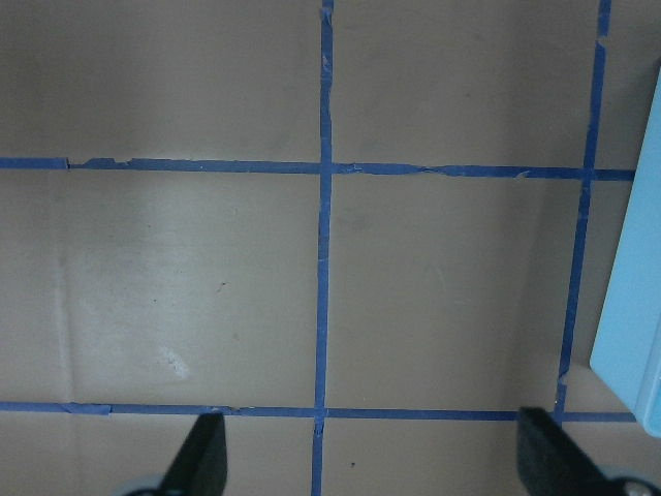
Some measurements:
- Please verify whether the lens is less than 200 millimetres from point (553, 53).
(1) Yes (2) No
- (2)
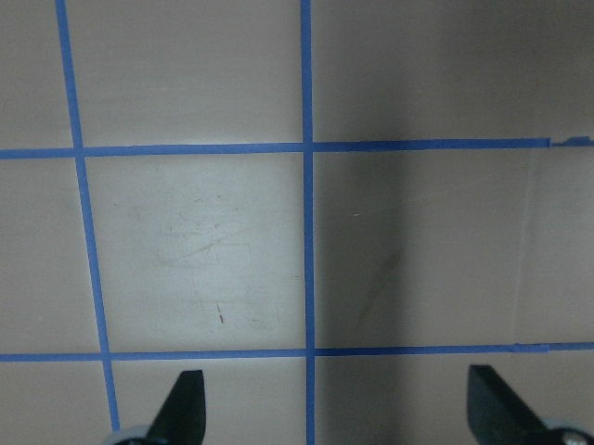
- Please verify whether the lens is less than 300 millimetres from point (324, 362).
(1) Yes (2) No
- (2)
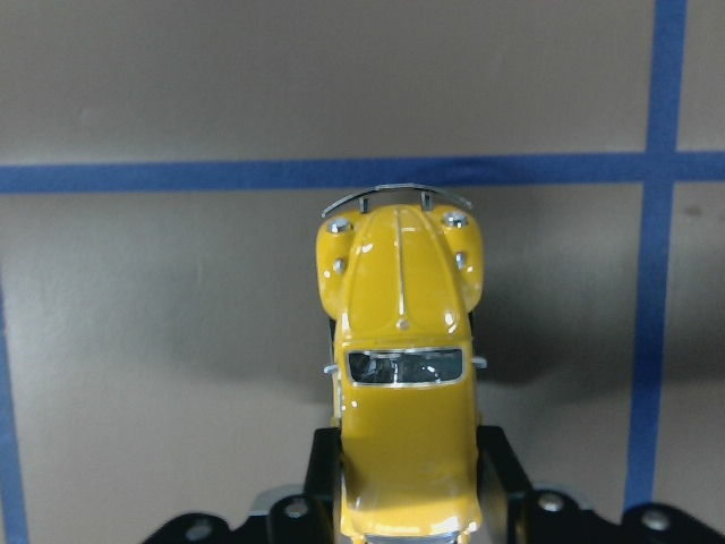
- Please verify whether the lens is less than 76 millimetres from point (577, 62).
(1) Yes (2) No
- (2)
